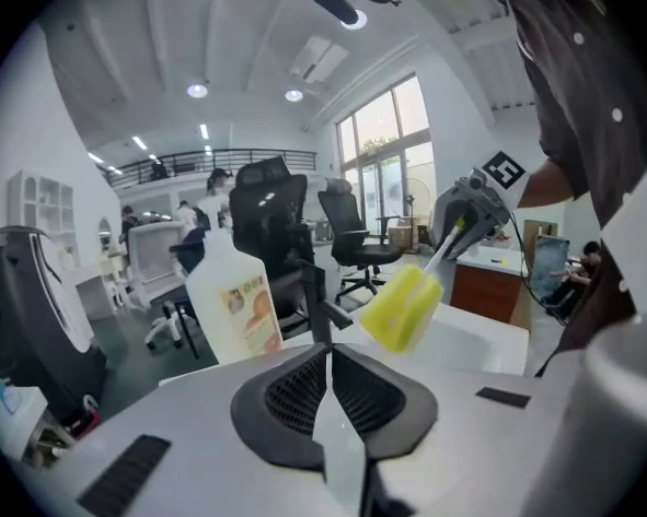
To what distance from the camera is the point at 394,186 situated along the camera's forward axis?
165.97 inches

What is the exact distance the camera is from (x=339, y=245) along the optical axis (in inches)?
55.98

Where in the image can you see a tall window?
[394,147]

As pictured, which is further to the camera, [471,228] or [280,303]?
[280,303]

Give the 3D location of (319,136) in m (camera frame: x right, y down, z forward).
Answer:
(-0.213, -5.001, 5.867)

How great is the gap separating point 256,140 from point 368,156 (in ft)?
13.03

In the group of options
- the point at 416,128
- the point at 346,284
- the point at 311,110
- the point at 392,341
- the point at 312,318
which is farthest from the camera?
the point at 311,110

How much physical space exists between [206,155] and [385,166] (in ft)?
19.00

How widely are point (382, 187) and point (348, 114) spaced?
306.1 centimetres

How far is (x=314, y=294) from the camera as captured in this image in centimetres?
28.9

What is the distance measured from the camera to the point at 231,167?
497.9 cm

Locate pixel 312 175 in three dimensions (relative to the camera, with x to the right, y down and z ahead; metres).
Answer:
(-0.467, -3.444, 6.432)

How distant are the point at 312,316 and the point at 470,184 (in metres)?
0.35

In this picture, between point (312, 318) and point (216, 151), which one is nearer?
point (312, 318)

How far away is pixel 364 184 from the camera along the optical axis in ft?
16.97

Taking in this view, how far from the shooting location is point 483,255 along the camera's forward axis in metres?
0.83

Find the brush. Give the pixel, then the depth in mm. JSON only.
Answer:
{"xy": [403, 308], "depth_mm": 135}

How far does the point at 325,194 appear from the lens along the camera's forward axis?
4.786 feet

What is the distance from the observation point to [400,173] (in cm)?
395.6
